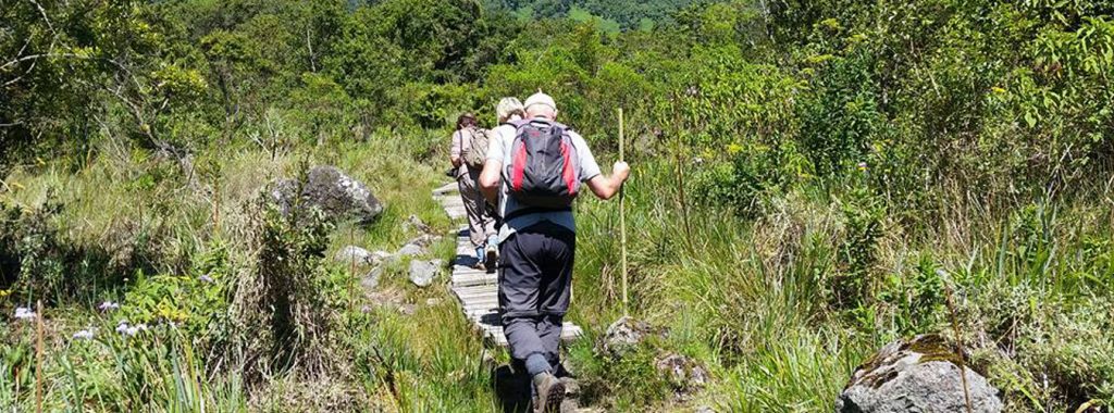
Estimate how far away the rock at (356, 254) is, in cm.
837.5
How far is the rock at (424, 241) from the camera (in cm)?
952.3
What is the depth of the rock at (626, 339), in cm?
486.3
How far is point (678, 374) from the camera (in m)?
4.520
